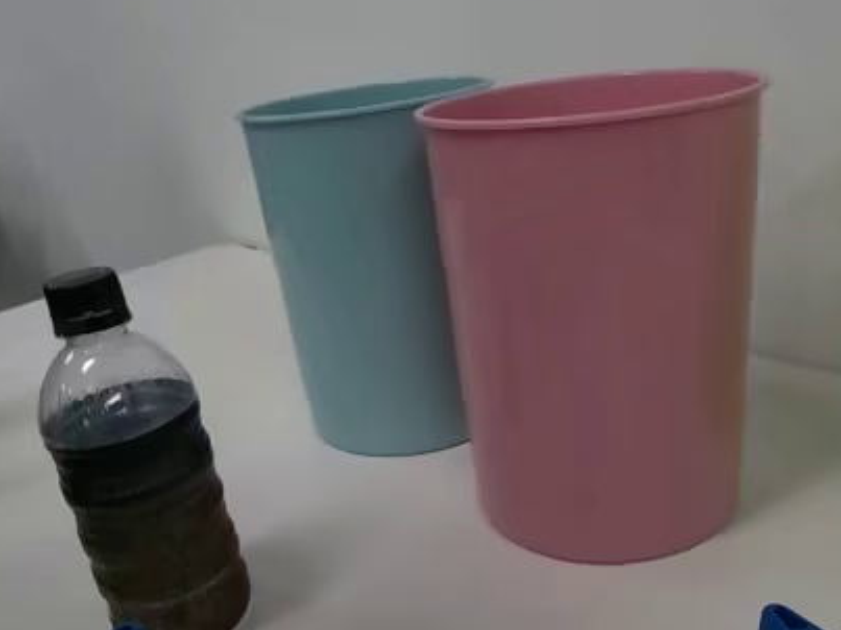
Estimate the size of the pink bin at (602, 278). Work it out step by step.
Physical size ≈ 26.4 cm
Opposite edges: (588, 77), (656, 556)
Size in the image = sqrt((656 - 588)^2 + (556 - 77)^2) = 484 px
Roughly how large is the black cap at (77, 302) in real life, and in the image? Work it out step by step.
Physical size ≈ 2.9 cm
Opposite edges: (51, 310), (121, 291)
Size in the image = sqrt((121 - 51)^2 + (310 - 291)^2) = 73 px
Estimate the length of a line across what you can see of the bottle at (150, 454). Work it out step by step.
Physical size ≈ 6.6 cm
Opposite edges: (60, 488), (205, 434)
Size in the image = sqrt((205 - 60)^2 + (488 - 434)^2) = 155 px
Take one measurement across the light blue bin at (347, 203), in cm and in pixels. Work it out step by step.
Physical size ≈ 26.4 cm
Opposite edges: (361, 86), (400, 453)
Size in the image = sqrt((400 - 361)^2 + (453 - 86)^2) = 369 px
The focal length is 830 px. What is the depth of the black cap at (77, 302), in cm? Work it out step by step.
Distance = focal length * physical size / size in the image = 830 * 2.9 / 73 = 33.0 cm
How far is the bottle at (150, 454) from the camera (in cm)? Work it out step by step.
Distance = focal length * physical size / size in the image = 830 * 6.6 / 155 = 35.3 cm
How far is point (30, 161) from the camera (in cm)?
155.4
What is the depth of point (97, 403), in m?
0.340
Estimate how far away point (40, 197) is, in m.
1.595
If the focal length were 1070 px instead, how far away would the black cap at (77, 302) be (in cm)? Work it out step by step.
Distance = focal length * physical size / size in the image = 1070 * 2.9 / 73 = 42.5 cm
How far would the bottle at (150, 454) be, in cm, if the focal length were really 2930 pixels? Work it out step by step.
Distance = focal length * physical size / size in the image = 2930 * 6.6 / 155 = 124.8 cm
